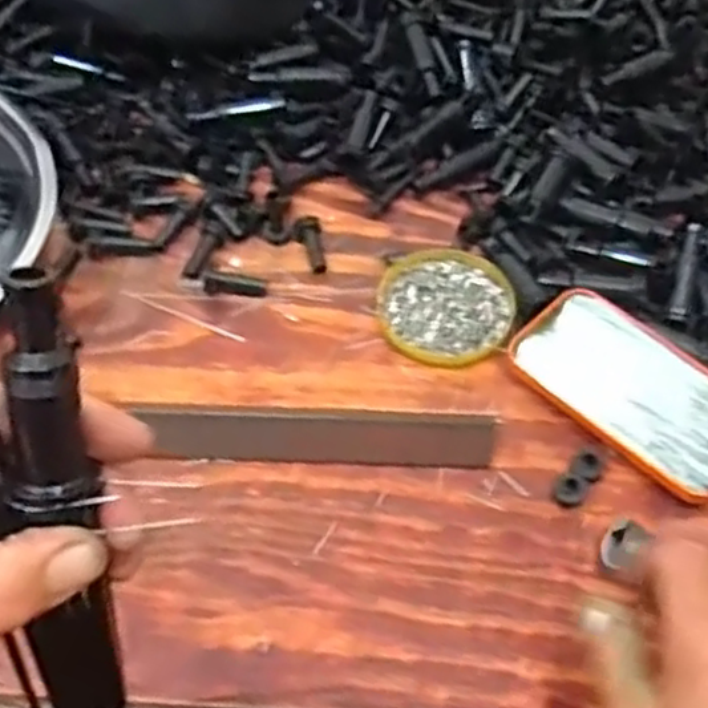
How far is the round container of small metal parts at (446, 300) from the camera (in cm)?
56.6
